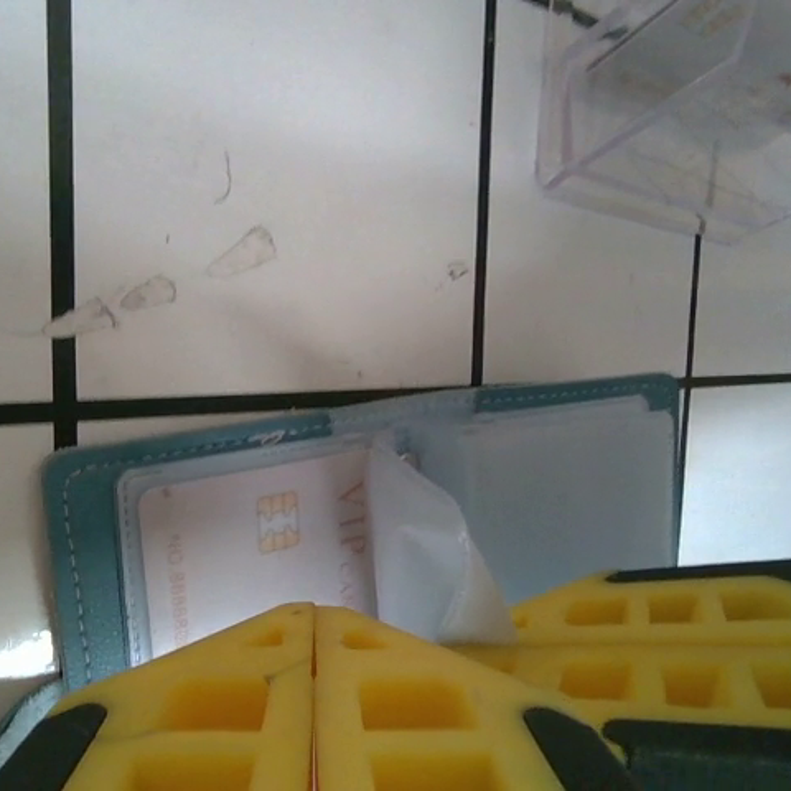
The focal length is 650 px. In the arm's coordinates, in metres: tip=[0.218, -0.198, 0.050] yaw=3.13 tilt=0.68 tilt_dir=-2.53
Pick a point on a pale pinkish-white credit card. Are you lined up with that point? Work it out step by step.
Pale pinkish-white credit card: at (224, 534)
Going straight down, the gripper lands at: (201, 560)
Gap right in the picture ≈ 0.005 m
Gap up in the picture ≈ 0.005 m
Picture right, in the arm's axes = (cos(yaw), sin(yaw)) = (cos(3.13), sin(3.13)) = (-1.000, 0.012)
Picture up, in the arm's axes = (-sin(yaw), cos(yaw)) = (-0.012, -1.000)
Move = gap right * picture right + gap up * picture up = 0.005 * (-1.000, 0.012) + 0.005 * (-0.012, -1.000) = (-0.005, -0.005) m
New position = tip + move = (0.218, -0.198) + (-0.005, -0.005) = (0.213, -0.203) m
Length of the move = sqrt((-0.005)^2 + (-0.005)^2) = 0.007 m
Lined up (within 0.02 m)? 0.007 < 0.02, so yes
